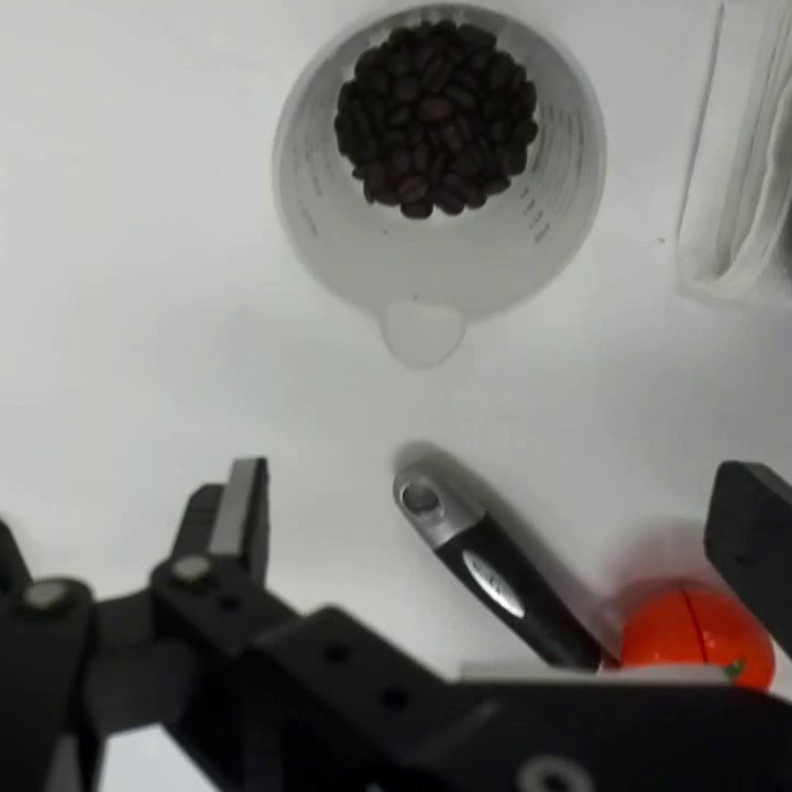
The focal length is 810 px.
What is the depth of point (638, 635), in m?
0.33
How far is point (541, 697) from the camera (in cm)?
9.4
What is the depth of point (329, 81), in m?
0.27
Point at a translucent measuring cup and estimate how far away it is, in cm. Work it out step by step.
Position in the image: (433, 273)
Opposite edges: (314, 276), (564, 49)
Size in pixels = √((564 − 314)² + (276 − 49)²) = 338 px
True size ≈ 11.4 cm
Distance from the camera = focal length × true size / size in pixels = 810 × 11.4 / 338 = 27.3 cm
